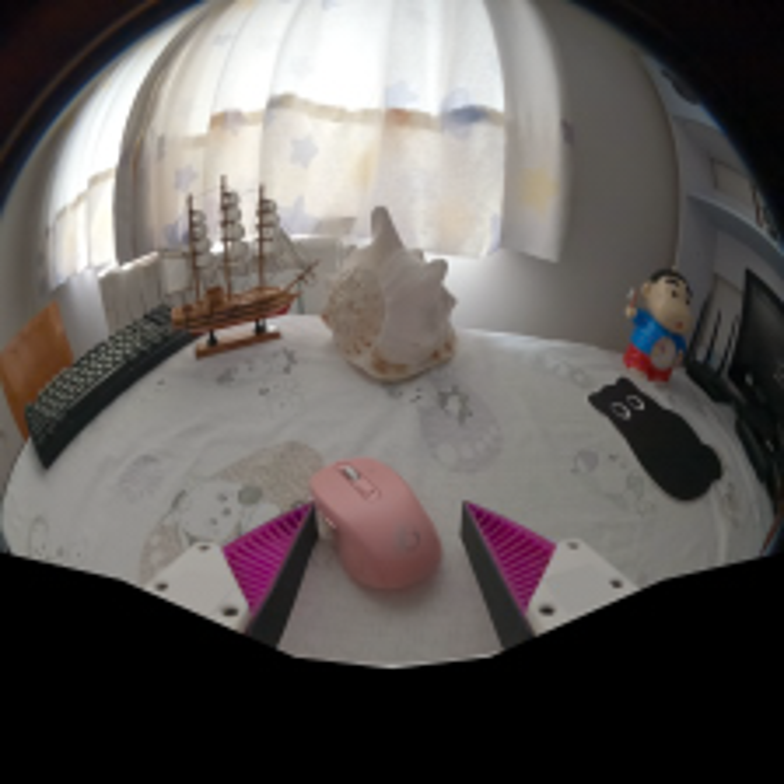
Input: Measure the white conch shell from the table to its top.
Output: 15.2 cm.
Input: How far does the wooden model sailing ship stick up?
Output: 19.7 cm.
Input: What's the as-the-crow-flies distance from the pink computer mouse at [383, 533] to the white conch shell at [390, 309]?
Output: 24.0 cm.
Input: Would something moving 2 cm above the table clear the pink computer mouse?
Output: No.
